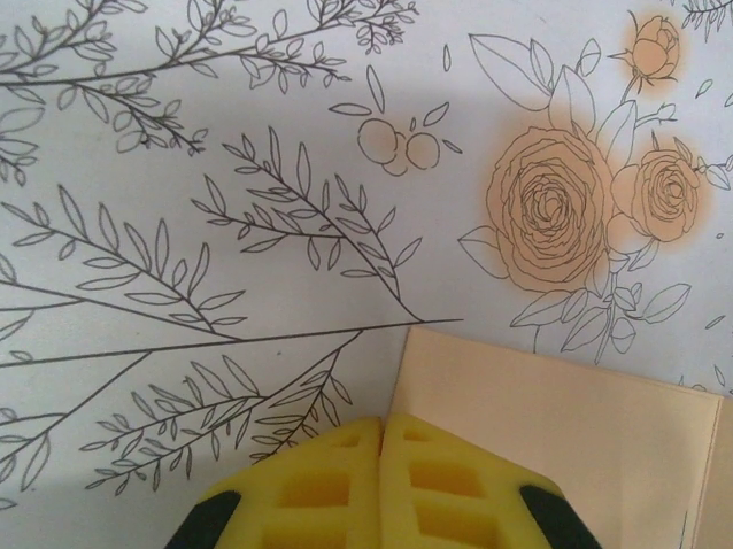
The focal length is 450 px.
Q1. So is the spot at (26, 77) further from the camera than 2 inches, would you say?
A1. yes

Q2. How far is the spot at (439, 63) from the spot at (515, 140)?
A2. 1.0 inches

Q3. Taking 2 inches as the threshold, is the spot at (39, 277) beyond it from the camera?
A3. yes

Q4. Range to the spot at (359, 36)?
A4. 3.6 inches

Q5. Based on this photo, what's the distance between the spot at (39, 277) and the spot at (359, 36)?
A5. 2.9 inches

